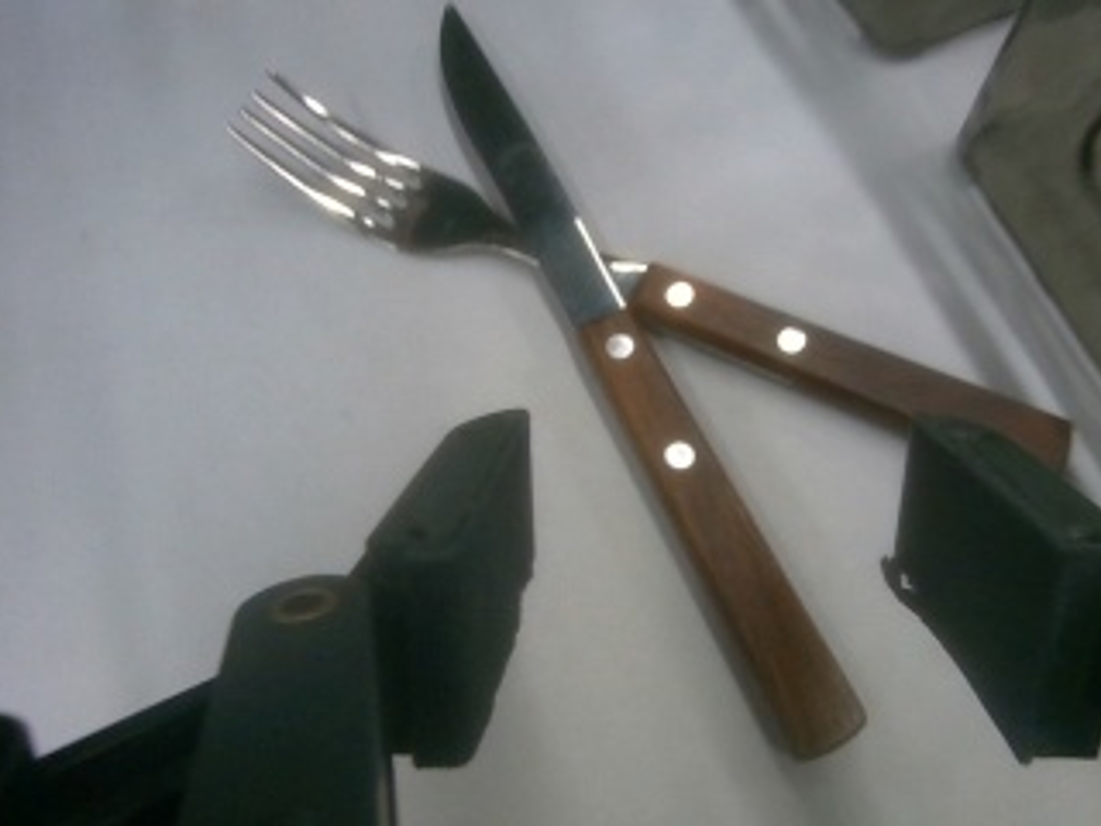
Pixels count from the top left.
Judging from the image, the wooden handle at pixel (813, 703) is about 3.7 inches long.
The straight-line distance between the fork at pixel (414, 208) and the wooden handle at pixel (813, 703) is 5.7 inches.
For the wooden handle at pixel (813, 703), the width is 0.5 inches.
